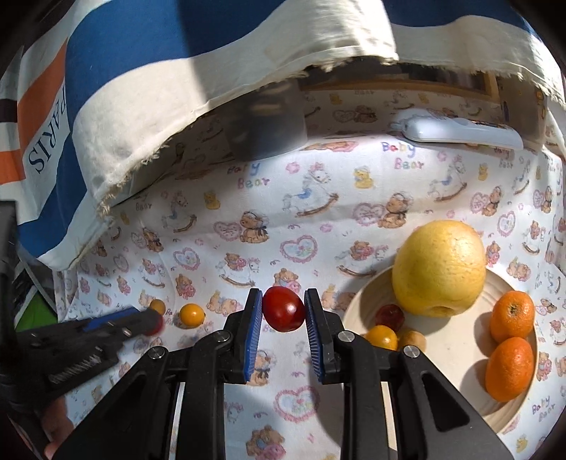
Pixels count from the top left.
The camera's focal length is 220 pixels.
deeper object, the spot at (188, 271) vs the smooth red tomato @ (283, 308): the spot at (188, 271)
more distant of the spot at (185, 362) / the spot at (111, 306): the spot at (111, 306)
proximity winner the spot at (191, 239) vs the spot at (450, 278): the spot at (450, 278)
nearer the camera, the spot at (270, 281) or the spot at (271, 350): the spot at (271, 350)
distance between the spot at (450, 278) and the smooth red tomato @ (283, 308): 11.6 centimeters
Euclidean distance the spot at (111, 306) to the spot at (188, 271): 20.2 centimeters
